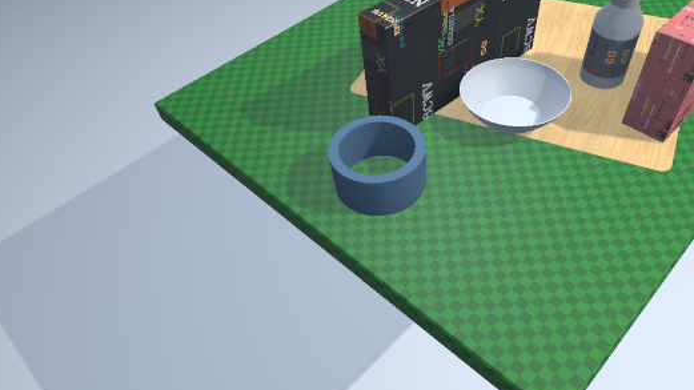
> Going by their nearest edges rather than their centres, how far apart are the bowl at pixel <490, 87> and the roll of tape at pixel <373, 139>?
7cm.
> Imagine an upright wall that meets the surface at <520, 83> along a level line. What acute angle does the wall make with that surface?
42 deg.
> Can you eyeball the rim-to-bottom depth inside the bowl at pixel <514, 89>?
3cm.
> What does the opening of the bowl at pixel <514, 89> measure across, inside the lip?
12cm.
